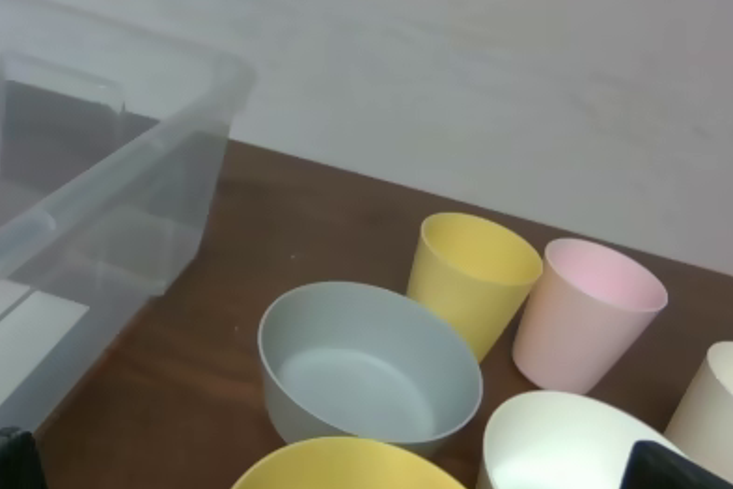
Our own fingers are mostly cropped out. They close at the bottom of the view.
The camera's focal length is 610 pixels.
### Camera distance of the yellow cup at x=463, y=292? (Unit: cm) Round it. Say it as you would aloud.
Thirty-four centimetres.

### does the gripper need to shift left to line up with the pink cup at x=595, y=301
No.

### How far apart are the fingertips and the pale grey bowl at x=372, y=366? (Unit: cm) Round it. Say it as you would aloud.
Twenty-eight centimetres.

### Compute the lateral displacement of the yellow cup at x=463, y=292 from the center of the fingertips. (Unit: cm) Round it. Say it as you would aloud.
Right eight centimetres.

